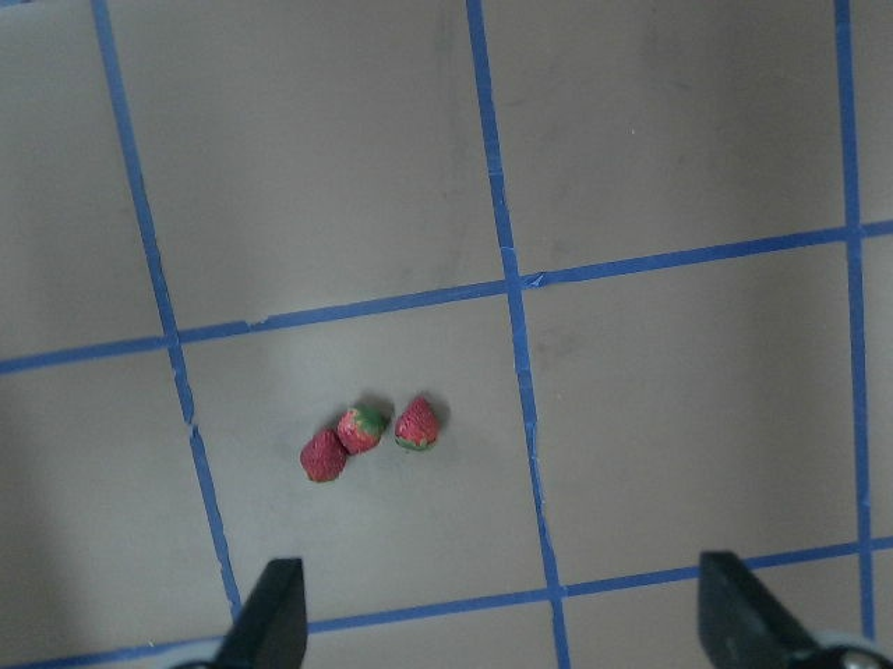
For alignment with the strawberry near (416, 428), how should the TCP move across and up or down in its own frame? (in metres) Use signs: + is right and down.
-0.04, 0.03
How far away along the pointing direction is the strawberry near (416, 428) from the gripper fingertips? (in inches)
11
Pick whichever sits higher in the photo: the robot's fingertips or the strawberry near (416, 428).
the strawberry near (416, 428)
